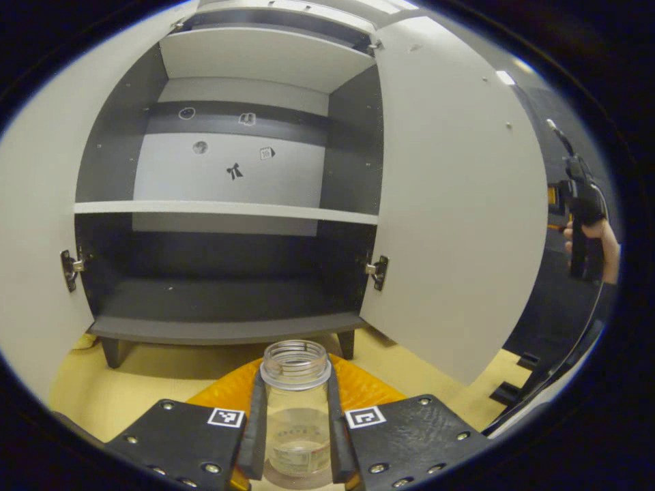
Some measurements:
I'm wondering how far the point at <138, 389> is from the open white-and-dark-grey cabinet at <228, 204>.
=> Roughly 39.7 cm.
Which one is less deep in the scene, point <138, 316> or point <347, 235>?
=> Point <138, 316>.
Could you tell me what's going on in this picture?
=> A gripper is holding a clear, open jar in front of a cabinet whose doors are wide open, with someone's hand visible off to the right.
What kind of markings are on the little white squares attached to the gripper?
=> They have black, blocky patterns like those on printed tracking markers.
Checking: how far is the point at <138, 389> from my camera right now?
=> Roughly 18.2 cm.
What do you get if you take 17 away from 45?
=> Taking 17 away from 45 leaves 28.
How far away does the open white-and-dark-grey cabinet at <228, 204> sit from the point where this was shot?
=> Roughly 23.7 cm.
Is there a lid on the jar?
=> No, the jar's top is open.
